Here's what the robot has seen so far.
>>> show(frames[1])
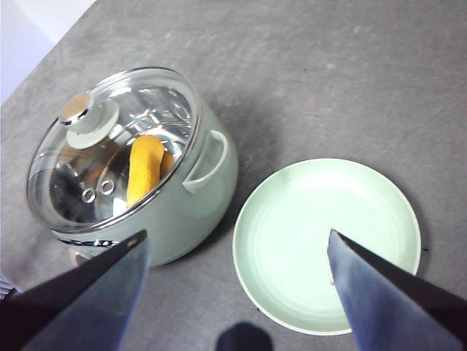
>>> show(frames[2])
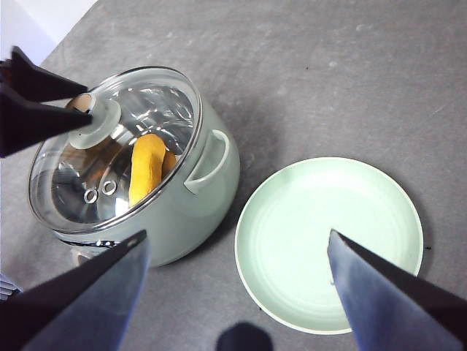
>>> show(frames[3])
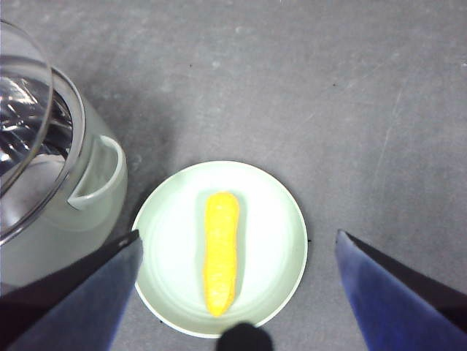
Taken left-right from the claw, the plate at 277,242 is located 0.05 metres right.
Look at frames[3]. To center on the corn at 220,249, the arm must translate left.
